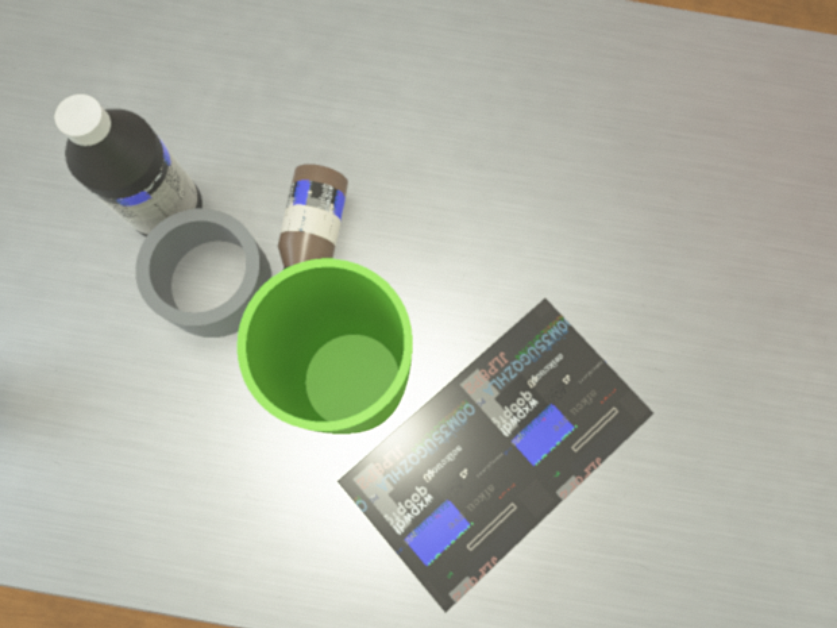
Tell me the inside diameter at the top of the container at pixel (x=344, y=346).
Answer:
9 cm
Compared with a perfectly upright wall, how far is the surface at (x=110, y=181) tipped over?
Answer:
33 degrees
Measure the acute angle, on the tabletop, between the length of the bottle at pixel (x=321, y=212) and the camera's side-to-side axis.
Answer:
81 degrees
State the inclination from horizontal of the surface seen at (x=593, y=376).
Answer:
0 degrees
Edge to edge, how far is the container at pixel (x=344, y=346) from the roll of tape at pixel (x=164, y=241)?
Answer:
5 cm
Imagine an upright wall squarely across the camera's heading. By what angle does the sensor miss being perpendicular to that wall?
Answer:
13 degrees
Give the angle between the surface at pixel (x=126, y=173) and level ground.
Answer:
57 degrees
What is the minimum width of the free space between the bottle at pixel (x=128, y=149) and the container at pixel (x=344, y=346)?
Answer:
15 cm
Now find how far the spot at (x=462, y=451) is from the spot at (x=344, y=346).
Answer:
13 cm
